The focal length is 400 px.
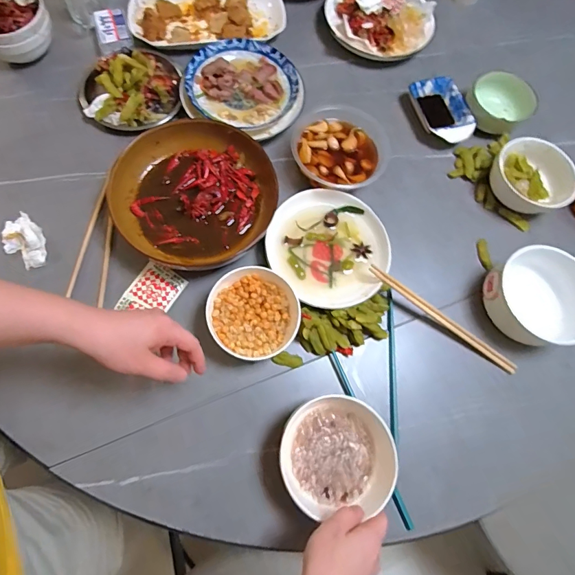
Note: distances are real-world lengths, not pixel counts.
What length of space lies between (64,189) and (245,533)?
531mm

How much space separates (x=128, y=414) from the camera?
51.4cm

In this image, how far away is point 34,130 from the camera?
0.591 m

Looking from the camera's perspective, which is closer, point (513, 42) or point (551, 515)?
point (513, 42)

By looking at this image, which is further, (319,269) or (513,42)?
(513,42)

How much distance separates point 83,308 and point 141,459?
0.236 metres

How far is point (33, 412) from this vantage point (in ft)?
1.638

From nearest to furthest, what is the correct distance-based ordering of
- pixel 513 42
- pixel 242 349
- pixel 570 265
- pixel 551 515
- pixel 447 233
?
pixel 242 349
pixel 570 265
pixel 447 233
pixel 513 42
pixel 551 515

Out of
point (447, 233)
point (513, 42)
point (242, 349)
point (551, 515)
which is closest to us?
point (242, 349)

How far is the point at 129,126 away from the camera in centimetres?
61.1

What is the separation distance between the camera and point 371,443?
0.516 meters

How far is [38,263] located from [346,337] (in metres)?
0.445

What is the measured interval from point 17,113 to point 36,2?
18.1 centimetres

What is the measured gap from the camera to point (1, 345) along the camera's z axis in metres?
0.329

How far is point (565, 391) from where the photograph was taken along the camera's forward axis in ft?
1.903

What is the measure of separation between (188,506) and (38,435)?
8.13 inches

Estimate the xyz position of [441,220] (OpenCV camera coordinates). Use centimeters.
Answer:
(24.4, -11.1, 65.5)

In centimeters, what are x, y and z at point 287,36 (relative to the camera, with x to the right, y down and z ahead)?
(-0.1, -48.3, 72.2)

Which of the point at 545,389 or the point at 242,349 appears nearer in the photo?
the point at 242,349

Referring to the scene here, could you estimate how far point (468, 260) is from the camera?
639 mm

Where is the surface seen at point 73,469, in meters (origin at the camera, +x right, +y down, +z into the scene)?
(-0.259, 0.217, 0.484)

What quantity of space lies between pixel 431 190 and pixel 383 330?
26.1cm

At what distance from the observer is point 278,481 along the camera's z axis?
1.654ft
